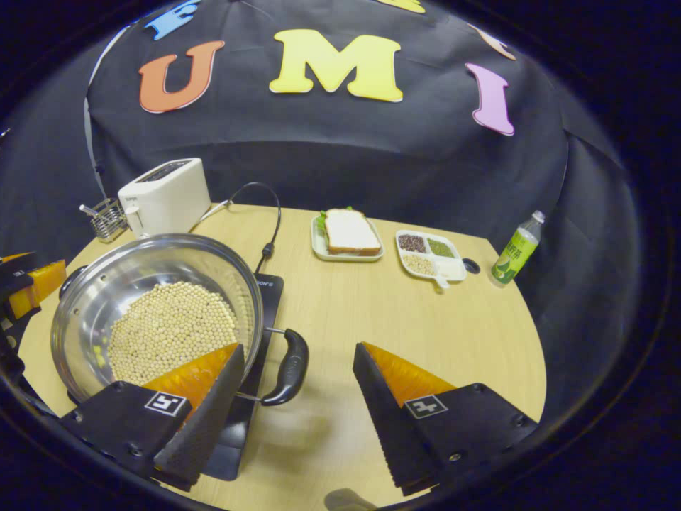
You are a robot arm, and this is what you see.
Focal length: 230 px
Prompt: I'd like the distance from the camera to the sandwich plate located at x=346, y=235. Roughly is fine.
Response: 0.46 meters or so.

Prompt: Please report how much more distance separates the camera from the divided snack dish located at x=431, y=257 than from the pot located at x=150, y=273. Roughly is fine.
Response: My estimate is 0.25 meters.

Prompt: Distance of the sandwich plate located at x=346, y=235 relative to the divided snack dish located at x=431, y=257? Roughly is fine.
Response: It comes to 0.20 meters.

Prompt: Which one is more distant from the lens: the spot at x=362, y=162 or the spot at x=286, y=242?
Response: That's the spot at x=362, y=162.

Prompt: Of the two, the spot at x=318, y=353 and the spot at x=298, y=113, which is closest to the camera?
Response: The spot at x=318, y=353 is nearer the lens.

Prompt: What distance is the spot at x=313, y=184 from the camera at? Roughly is fine.
Response: It's roughly 0.64 meters from the lens.

Prompt: closest to cam between the spot at x=231, y=234 and the spot at x=229, y=389?
Response: The spot at x=229, y=389 is the nearer one.

